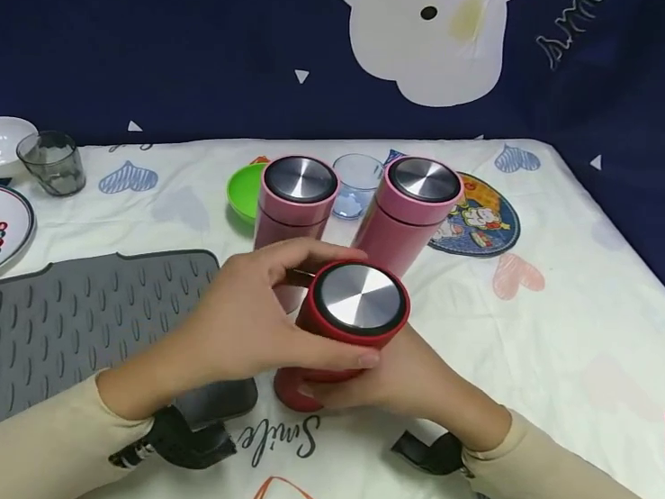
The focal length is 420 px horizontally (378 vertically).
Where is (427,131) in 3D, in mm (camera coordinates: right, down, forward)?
(157, -222, 761)

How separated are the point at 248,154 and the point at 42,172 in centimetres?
30.4

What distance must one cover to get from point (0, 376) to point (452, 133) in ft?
2.488

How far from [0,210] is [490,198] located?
692mm

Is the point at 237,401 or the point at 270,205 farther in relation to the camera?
the point at 237,401

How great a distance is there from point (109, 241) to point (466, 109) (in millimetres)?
593

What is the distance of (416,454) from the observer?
37.9 centimetres

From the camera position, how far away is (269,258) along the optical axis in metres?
0.261

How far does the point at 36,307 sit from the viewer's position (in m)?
0.422

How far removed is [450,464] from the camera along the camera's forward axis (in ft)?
1.228

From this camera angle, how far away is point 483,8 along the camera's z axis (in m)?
0.568

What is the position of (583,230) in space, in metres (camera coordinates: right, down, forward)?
(0.351, -0.029, 0.682)

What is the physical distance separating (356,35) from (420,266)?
13.34 inches

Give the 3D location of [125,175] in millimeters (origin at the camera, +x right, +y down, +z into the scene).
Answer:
(-300, -121, 573)

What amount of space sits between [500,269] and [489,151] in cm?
26.3

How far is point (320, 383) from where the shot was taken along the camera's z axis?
0.334 m

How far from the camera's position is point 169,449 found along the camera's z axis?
0.263m

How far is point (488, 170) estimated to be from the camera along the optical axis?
72.7 centimetres

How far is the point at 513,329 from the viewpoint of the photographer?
0.550 metres
